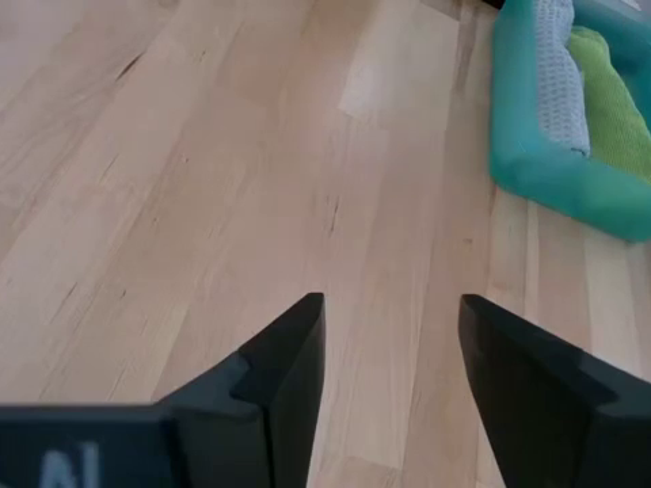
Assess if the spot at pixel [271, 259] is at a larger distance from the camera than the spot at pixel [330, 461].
yes
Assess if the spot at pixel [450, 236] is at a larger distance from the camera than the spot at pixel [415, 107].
no
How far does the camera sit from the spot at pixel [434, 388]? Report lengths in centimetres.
approximately 27.0 centimeters
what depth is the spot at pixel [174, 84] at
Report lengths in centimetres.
approximately 30.7 centimeters
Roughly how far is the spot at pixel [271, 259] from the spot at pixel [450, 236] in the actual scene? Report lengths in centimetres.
approximately 13.8 centimeters
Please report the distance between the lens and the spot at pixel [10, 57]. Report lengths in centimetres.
approximately 27.6 centimeters
